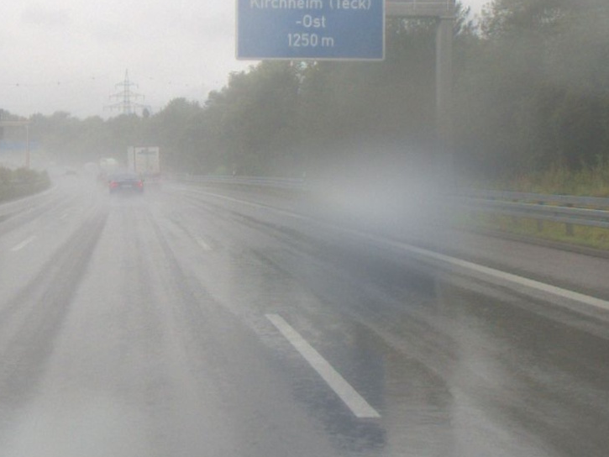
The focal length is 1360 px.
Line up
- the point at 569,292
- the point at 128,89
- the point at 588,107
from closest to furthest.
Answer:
the point at 569,292, the point at 128,89, the point at 588,107

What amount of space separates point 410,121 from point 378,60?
2.39 metres

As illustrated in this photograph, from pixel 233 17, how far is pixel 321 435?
14977 millimetres

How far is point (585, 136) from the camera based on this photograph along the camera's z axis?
205 feet

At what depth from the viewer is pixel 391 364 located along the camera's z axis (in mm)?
50802

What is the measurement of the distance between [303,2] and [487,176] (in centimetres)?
902

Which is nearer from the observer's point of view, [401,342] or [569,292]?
[569,292]

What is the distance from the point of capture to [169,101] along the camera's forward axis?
4965 centimetres

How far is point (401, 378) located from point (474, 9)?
515 inches

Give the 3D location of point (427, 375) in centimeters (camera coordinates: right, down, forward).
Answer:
(446, 508, 5061)

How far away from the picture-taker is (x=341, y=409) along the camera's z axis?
50623 millimetres

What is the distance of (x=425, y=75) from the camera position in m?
50.1

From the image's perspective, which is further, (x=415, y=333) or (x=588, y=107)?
(x=588, y=107)

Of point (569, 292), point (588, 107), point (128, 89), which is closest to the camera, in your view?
point (569, 292)

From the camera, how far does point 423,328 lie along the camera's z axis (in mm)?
50619

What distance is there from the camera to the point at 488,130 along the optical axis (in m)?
50.5

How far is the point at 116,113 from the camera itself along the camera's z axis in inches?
1963

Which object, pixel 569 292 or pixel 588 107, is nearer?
pixel 569 292

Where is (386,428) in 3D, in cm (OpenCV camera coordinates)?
(297, 702, 5085)

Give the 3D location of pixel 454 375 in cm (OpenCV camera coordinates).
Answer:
(542, 508, 5047)

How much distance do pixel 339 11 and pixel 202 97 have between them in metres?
5.83

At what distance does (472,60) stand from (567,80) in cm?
1240

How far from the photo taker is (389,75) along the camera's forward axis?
50.3 m
